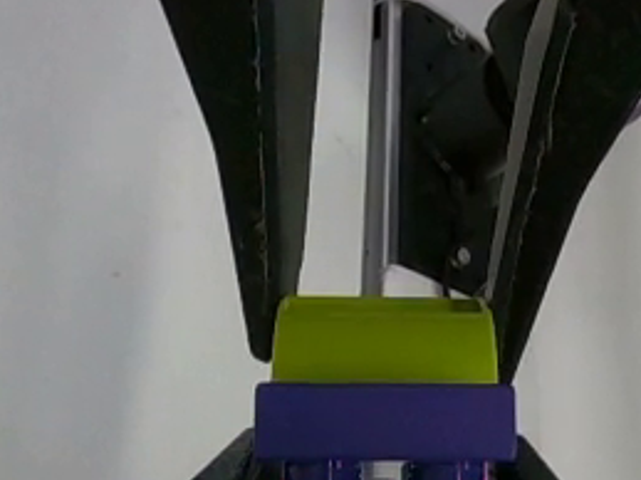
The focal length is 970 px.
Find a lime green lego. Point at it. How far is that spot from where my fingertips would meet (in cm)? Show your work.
Where the fingertips would meet: pixel (386, 450), depth ≈ 14.9 cm
Lime green lego: pixel (332, 340), depth ≈ 13.1 cm
Ahead = object depth − fingertip depth = 13.1 − 14.9 = -1.8 cm
Right of the fingertips ≈ -0.6 cm
Down from the fingertips ≈ -1.7 cm
Distance = √(ahead² + right² + down²) = √((-1.8)² + (-0.6)² + (-1.7)²) = 2.5 cm
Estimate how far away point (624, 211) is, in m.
0.759
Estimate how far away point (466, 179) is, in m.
0.591
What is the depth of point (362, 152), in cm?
56.4
